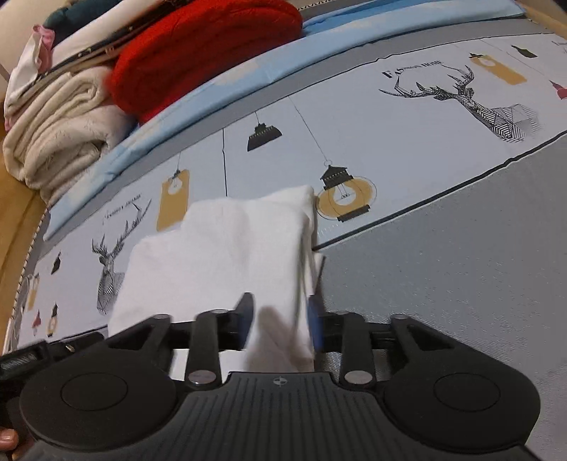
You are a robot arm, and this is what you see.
Give me the depth of point column 310, row 71. (Unit: centimetres) Use a full sentence.
=> Point column 310, row 71 is at a depth of 44.7 centimeters.
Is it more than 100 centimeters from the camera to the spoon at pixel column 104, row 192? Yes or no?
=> This image doesn't seem to have a spoon in it.
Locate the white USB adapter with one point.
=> I don't see the white USB adapter anywhere in the frame.
Where in the image can you see a red knit?
=> column 198, row 53
At what distance from the camera does point column 370, row 237 appear? (Unit: centimetres) Use a full sentence.
=> The estimated depth of point column 370, row 237 from the camera is 22.8 centimeters.
